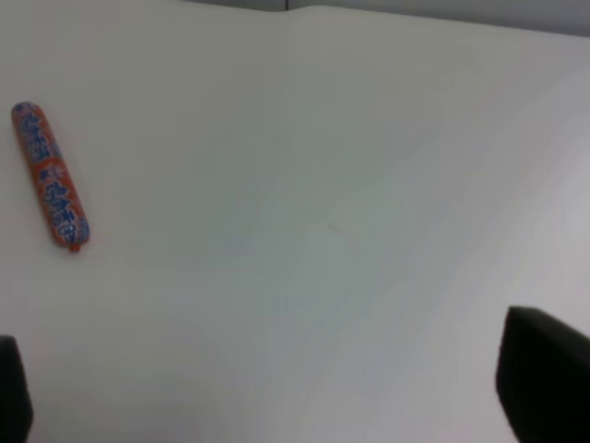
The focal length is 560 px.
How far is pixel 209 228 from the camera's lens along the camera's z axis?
0.448 meters

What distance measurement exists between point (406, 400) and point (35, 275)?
0.280 meters

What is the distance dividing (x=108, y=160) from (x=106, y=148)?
1.4 centimetres

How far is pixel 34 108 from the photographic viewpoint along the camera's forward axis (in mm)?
483

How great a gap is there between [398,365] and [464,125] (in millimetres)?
246

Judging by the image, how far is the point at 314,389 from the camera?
0.377m

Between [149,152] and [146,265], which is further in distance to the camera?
[149,152]

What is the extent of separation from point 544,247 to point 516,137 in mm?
120

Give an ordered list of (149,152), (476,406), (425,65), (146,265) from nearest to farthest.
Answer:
1. (476,406)
2. (146,265)
3. (149,152)
4. (425,65)

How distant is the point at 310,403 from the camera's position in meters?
0.372

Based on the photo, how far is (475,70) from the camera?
0.569 meters

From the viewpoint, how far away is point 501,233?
1.483 feet

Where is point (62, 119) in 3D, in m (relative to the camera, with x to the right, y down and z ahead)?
(-0.213, -0.102, 0.510)

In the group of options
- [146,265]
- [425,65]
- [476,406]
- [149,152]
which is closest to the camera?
[476,406]

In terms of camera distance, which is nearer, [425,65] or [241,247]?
[241,247]

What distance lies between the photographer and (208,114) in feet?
1.704

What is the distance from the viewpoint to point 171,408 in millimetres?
368

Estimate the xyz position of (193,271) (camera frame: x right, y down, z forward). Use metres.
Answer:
(-0.081, 0.029, 0.426)

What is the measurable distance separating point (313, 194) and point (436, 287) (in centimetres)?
12.5

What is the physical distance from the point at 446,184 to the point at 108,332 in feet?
0.960

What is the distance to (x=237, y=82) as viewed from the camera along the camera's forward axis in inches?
21.48

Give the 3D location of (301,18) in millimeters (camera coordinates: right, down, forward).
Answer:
(2, -230, 610)

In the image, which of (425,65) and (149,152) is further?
(425,65)
